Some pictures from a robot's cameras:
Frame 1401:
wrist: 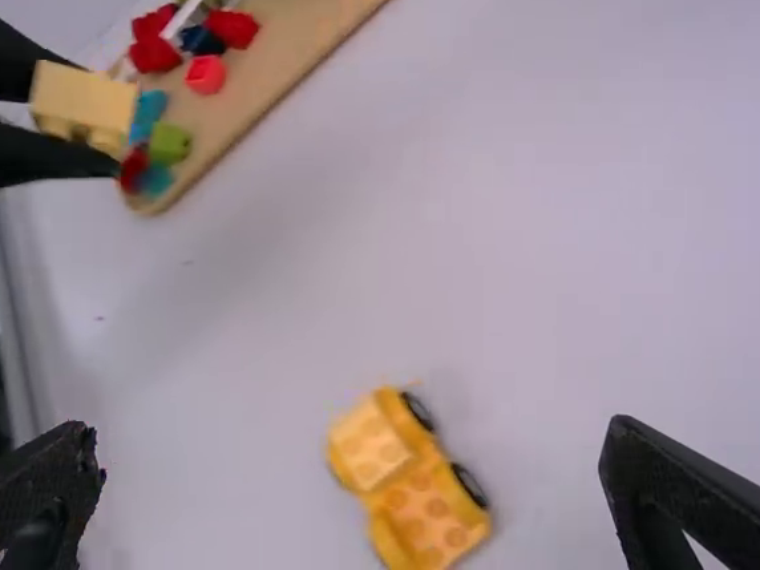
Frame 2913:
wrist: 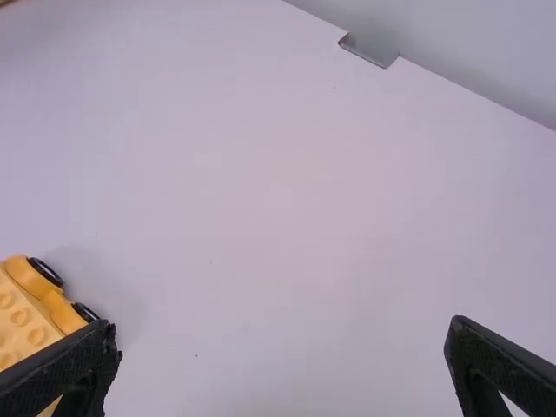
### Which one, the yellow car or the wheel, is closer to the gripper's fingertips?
The yellow car.

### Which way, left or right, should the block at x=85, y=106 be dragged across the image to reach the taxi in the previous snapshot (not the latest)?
Right.

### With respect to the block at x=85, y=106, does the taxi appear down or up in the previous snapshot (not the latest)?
Down.

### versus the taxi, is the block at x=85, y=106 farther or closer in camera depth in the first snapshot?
Closer.

